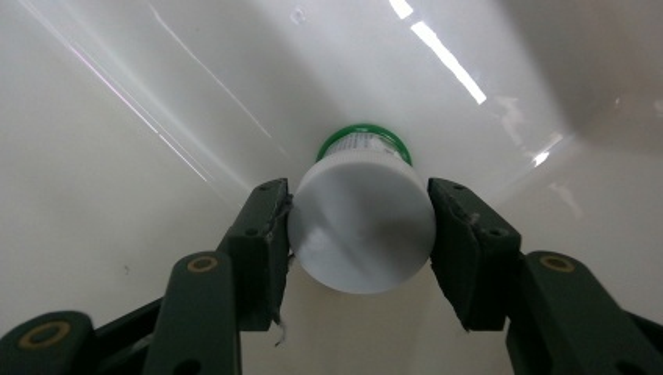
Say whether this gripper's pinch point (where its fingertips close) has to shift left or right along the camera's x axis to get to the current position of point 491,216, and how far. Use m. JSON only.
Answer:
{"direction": "right", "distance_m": 0.029}

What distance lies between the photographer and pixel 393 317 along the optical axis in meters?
0.140

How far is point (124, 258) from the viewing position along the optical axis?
0.353 feet

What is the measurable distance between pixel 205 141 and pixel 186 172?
1.6 cm

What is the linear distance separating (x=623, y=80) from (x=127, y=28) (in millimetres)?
186

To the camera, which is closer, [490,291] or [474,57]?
[490,291]

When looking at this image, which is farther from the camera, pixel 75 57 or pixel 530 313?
pixel 75 57

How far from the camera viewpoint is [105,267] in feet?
0.337

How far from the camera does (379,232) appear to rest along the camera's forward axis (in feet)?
0.289

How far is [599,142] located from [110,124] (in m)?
0.188

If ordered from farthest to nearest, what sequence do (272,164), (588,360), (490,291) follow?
(272,164) > (490,291) > (588,360)

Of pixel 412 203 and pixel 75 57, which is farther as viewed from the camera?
pixel 75 57

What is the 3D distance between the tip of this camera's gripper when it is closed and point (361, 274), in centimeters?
2.7

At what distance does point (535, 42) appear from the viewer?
0.404 ft

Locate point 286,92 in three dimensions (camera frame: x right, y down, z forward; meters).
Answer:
(-0.017, -0.037, 0.134)

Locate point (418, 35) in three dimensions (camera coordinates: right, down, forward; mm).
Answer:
(32, -56, 124)

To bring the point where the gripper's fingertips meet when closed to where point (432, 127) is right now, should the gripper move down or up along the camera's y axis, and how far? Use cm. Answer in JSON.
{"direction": "up", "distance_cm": 3.1}

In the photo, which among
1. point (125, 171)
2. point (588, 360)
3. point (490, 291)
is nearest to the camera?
point (588, 360)

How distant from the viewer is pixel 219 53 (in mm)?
130

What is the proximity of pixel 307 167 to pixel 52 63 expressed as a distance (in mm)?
104

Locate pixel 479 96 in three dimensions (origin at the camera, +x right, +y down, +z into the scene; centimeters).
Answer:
(5.7, -3.5, 13.1)

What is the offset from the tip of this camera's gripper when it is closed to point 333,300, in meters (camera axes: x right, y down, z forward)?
(-0.007, 0.048, 0.049)

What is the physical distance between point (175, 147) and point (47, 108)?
0.044 m

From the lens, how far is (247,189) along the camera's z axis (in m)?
0.150

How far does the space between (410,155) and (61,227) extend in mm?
123

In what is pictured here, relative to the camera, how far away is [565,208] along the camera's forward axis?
12.8cm

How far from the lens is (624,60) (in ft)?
0.400
